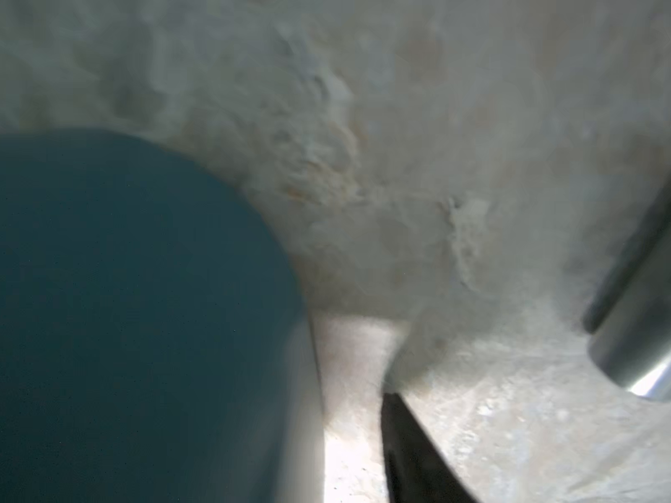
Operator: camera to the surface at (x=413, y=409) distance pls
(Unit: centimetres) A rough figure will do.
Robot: 11
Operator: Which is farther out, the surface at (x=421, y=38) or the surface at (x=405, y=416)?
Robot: surface at (x=405, y=416)
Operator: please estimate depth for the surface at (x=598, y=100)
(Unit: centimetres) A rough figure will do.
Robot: 6
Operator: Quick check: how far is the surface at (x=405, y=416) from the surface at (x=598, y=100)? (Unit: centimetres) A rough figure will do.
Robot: 8
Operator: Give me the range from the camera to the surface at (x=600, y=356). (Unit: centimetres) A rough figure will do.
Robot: 7
